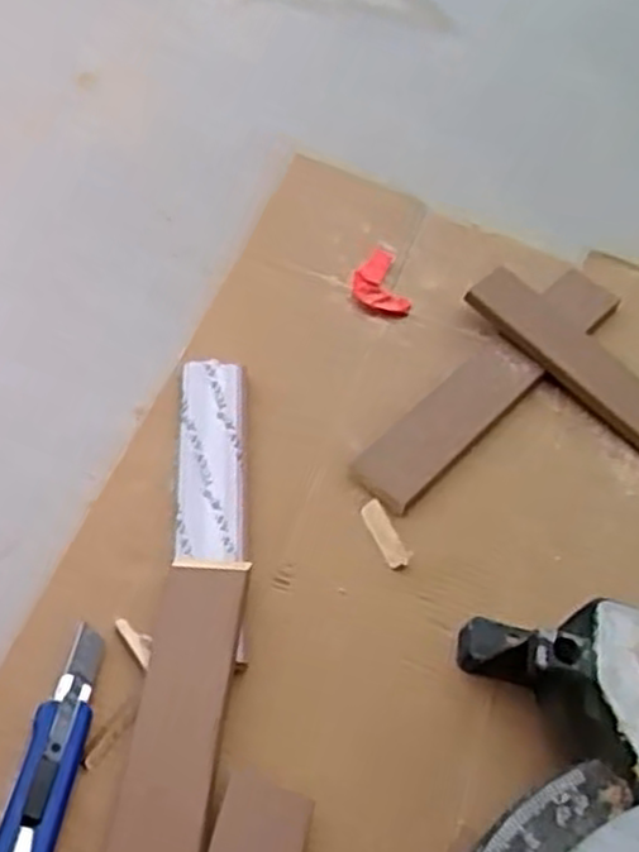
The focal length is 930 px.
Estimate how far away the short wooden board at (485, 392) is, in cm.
72.4
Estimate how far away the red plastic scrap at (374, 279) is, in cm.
78.1
